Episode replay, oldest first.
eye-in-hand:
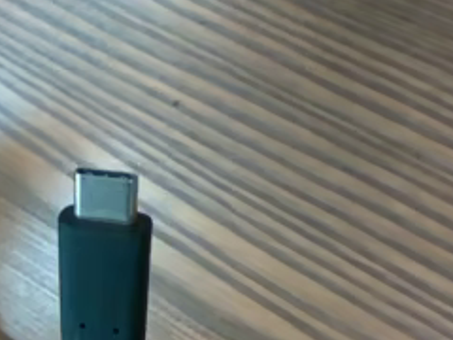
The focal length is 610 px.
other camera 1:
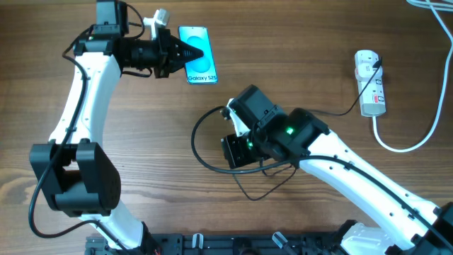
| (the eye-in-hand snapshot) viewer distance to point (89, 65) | 275 mm |
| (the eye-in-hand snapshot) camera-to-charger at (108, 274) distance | 82 mm |
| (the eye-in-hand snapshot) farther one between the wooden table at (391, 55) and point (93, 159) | point (93, 159) |
